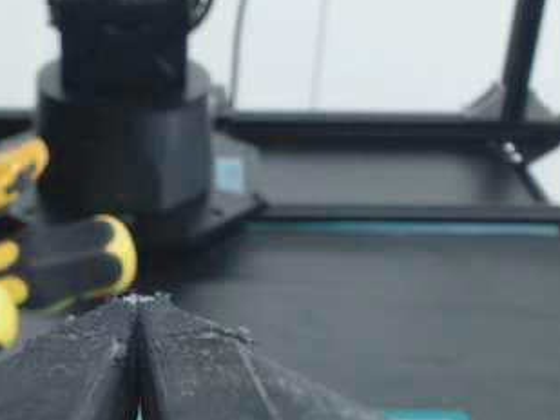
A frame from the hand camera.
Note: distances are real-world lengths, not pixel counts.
The distance from the point at (424, 57) to the point at (336, 91) is 14.7 centimetres.
Measured from the camera, the point at (17, 26) is 172.6 centimetres away.
Measured from the camera, the closer of the point at (424, 57) and the point at (48, 176) is the point at (48, 176).
Between the point at (336, 91) and the point at (348, 169), the one more in the foreground is the point at (348, 169).
The point at (540, 382) is at a depth of 64.1 centimetres.
The distance between the lens and the point at (466, 223) is 79.7 centimetres.
The point at (540, 382) and the point at (466, 223) are 17.8 centimetres apart.
The point at (48, 176) and the point at (17, 26) are 106.5 centimetres apart.
